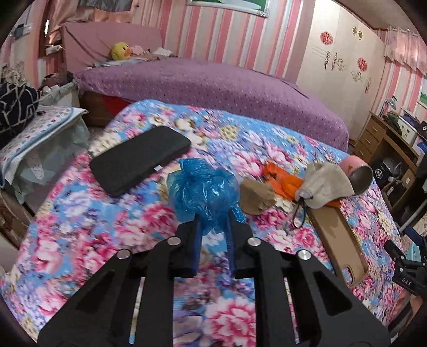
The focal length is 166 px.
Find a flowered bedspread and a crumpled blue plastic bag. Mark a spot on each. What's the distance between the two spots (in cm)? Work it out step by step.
Flowered bedspread: pixel (80, 227), depth ≈ 12.8 cm
Crumpled blue plastic bag: pixel (203, 190), depth ≈ 11.6 cm
Difference across the image ≈ 14.7 cm
Depth difference = 12.8 − 11.6 = 1.2 cm
Distance = √(difference across the image² + depth difference²) = √(14.7² + 1.2²) = 14.7 cm
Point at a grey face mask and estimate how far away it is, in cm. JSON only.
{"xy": [326, 185], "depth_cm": 19.9}
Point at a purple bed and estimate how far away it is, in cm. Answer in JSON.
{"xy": [213, 88], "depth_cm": 82.1}
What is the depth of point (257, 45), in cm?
203.5
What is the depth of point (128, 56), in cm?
128.9
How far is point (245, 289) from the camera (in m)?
0.13
